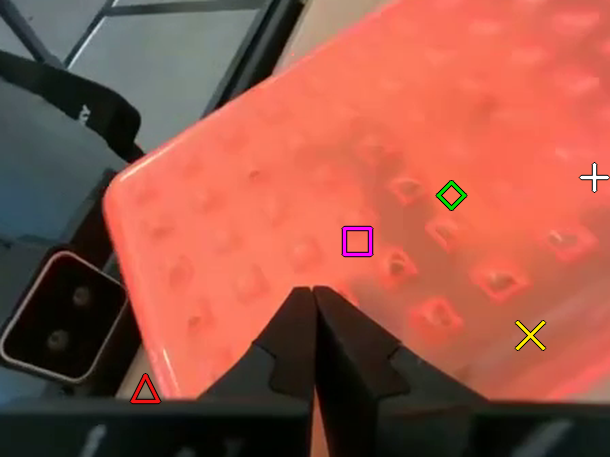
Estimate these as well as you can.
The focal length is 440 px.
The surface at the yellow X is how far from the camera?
Roughly 123 mm.
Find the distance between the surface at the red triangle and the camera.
Roughly 147 mm.
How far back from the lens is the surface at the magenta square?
Roughly 144 mm.
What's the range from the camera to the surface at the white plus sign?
Roughly 134 mm.
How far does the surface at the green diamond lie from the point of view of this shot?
Roughly 142 mm.
